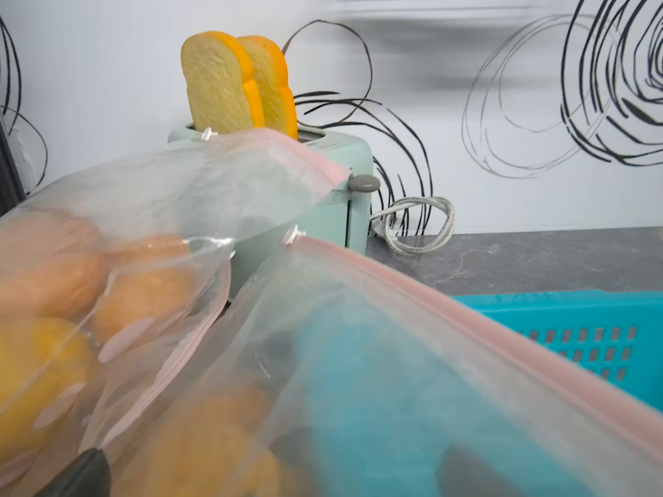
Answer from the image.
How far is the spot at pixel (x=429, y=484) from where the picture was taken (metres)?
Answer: Roughly 0.117 metres.
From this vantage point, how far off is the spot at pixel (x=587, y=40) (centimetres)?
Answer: Roughly 53.8 centimetres.
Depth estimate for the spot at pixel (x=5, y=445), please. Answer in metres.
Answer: Roughly 0.122 metres.
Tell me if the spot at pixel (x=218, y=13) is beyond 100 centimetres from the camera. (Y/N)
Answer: N.
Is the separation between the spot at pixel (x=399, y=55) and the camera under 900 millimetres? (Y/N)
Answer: Y.
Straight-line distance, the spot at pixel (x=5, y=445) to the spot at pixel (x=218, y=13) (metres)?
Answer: Roughly 0.451 metres.
